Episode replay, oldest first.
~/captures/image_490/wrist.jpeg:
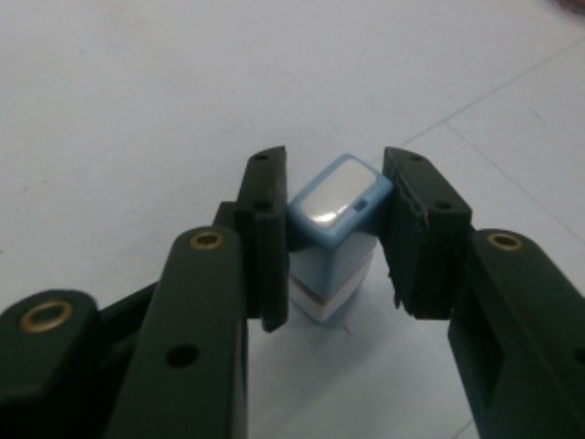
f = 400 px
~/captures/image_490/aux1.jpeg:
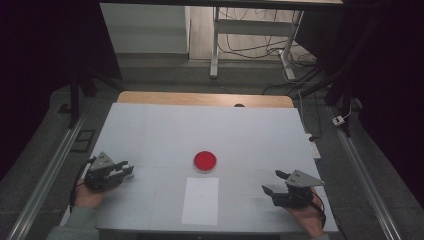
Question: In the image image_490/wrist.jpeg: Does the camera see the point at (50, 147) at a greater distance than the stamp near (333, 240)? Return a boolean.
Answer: true

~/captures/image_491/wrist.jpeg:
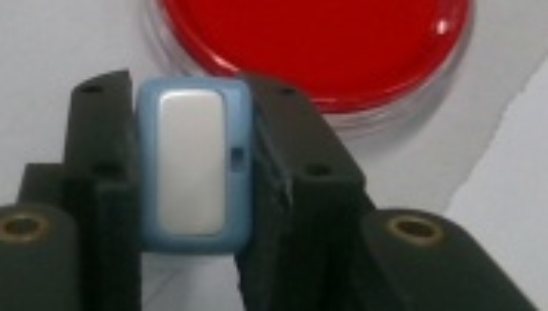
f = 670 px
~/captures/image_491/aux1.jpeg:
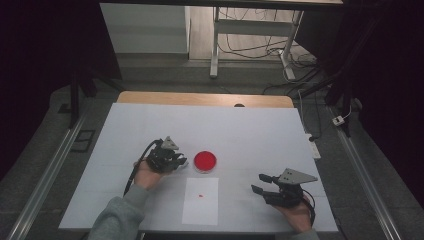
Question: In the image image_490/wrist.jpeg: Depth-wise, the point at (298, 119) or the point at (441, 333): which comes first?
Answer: point at (441, 333)

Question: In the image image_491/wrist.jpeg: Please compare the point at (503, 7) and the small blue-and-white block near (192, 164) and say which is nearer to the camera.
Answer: small blue-and-white block near (192, 164)

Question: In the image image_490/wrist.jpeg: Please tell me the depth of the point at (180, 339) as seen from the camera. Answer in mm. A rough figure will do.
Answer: 56

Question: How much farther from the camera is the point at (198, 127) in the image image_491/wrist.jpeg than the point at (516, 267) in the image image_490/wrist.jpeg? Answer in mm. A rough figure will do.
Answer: 35

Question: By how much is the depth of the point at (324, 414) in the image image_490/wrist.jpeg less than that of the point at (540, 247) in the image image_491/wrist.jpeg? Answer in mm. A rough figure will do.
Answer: 49

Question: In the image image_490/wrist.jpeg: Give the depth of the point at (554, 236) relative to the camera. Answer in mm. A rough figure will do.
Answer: 145

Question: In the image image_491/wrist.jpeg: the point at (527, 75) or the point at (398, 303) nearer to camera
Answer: point at (398, 303)

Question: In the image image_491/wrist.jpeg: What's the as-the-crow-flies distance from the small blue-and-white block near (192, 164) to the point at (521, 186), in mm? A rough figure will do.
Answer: 97

